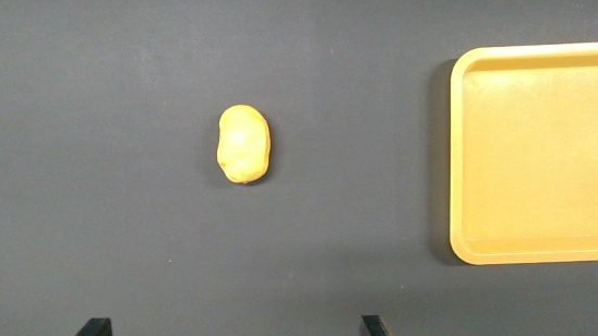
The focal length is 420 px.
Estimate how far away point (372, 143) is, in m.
0.536
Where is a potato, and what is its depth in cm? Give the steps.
Location: (242, 144)
Edges: (241, 184), (247, 104)
Span in the image = sqrt((247 - 241)**2 + (184 - 104)**2) = 80 px
True span ~ 9.6 cm
Depth = focal length * true span / span in the image = 420 * 9.6 / 80 = 50.4 cm
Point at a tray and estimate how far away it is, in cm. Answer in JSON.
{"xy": [534, 153], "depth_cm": 52.9}
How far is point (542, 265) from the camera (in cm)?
54.7
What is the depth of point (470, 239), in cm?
54.3
